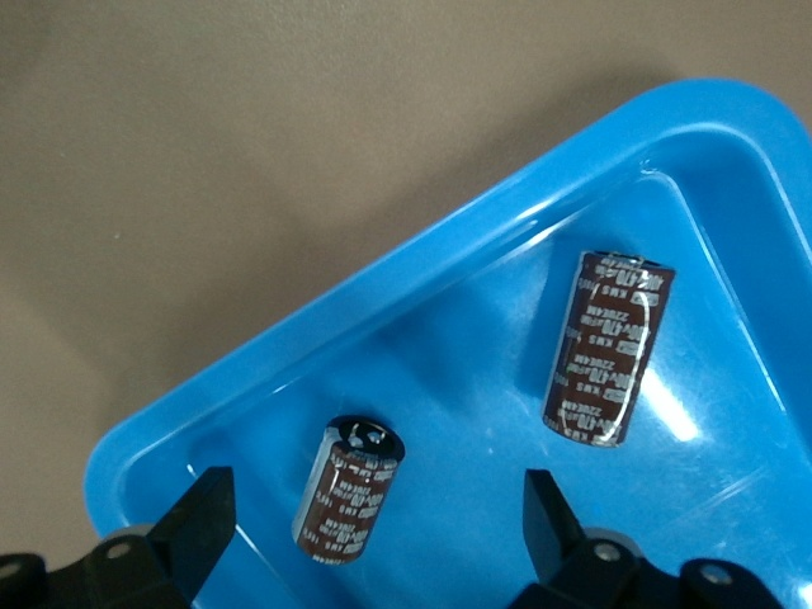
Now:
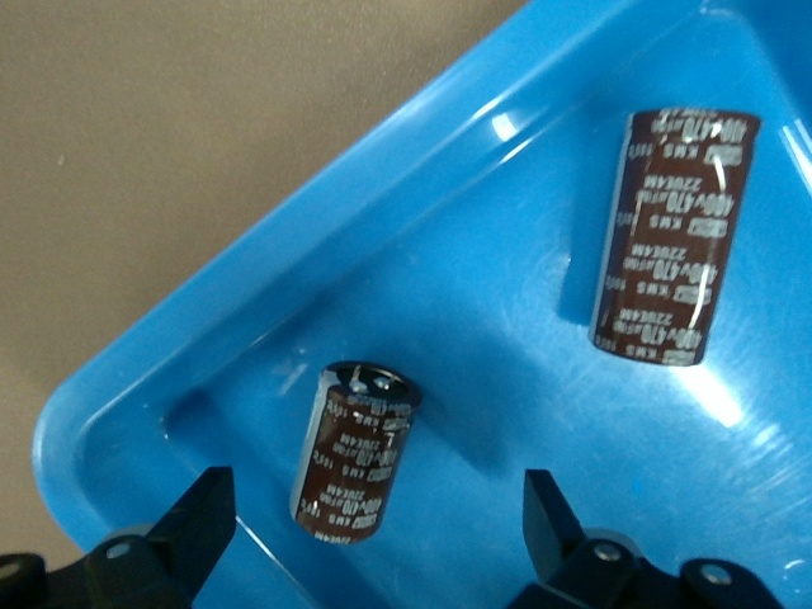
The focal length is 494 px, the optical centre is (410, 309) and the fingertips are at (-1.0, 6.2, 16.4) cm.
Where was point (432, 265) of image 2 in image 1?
[424, 343]
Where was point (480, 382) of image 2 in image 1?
[453, 438]
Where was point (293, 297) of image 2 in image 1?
[309, 362]
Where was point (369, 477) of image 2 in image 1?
[359, 514]
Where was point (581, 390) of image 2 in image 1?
[533, 448]
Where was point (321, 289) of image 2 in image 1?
[335, 357]
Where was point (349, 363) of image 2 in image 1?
[349, 417]
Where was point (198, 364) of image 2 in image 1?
[224, 412]
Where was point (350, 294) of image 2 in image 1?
[355, 361]
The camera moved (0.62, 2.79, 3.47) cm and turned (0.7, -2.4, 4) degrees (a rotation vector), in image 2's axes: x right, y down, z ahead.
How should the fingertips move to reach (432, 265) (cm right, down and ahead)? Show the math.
Same point in image 1: (424, 343)
Lens distortion: small
Without the rotation = (424, 343) rotated by (-0.7, 2.4, -4) degrees = (447, 347)
Parallax in y = 347 - 265 = 82 px
Pixels from centre = 347 - 309 = 38 px
Depth = (focal length · move down - pixels from centre · move ahead) / parallax = (494 · 2.79 - 38 · 3.47) / 82 = (1378.26 - 131.86) / 82 = 1246.4 / 82 = 15.2 cm
Right of the camera = (x - centre x) · depth / focal length = (432 - 410) · 15.2 / 494 = 0.7 cm
Down from the camera = (y - centre y) · depth / focal length = (265 - 309) · 15.2 / 494 = -1.4 cm
Offset = (right, down, depth) - fingertips = (0.7, -1.4, 15.2) - (-1.0, 6.2, 16.4) = (1.7, -7.6, -1.2) cm
Between the fingers? no
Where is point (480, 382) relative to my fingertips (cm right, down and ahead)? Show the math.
Same point in image 1: (453, 438)
Lens distortion: small
Without the rotation = (453, 438) rotated by (-0.7, 2.4, -4) degrees = (483, 441)
Parallax in y = 441 - 382 = 59 px
Pixels from centre = 441 - 309 = 132 px
Depth = (focal length · move down - pixels from centre · move ahead) / parallax = (494 · 2.79 - 132 · 3.47) / 59 = (1378.26 - 458.04) / 59 = 920.22 / 59 = 15.6 cm
Right of the camera = (x - centre x) · depth / focal length = (480 - 410) · 15.6 / 494 = 2.2 cm
Down from the camera = (y - centre y) · depth / focal length = (382 - 309) · 15.6 / 494 = 2.3 cm
Offset = (right, down, depth) - fingertips = (2.2, 2.3, 15.6) - (-1.0, 6.2, 16.4) = (3.2, -3.9, -0.8) cm
Between the fingers? no
